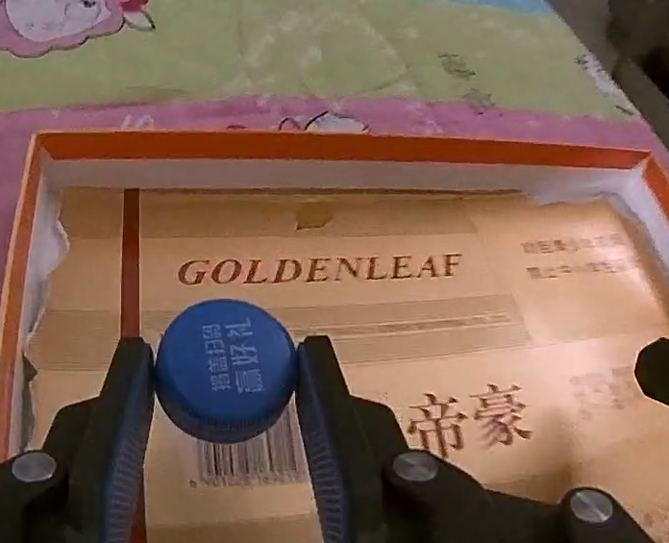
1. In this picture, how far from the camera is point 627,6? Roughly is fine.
About 1.46 m.
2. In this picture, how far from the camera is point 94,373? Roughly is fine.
About 0.17 m.
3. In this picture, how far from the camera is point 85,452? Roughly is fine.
About 0.08 m.
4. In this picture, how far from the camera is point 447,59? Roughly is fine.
About 0.35 m.
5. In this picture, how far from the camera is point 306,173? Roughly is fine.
About 0.24 m.
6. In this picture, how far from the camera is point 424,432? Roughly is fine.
About 0.19 m.
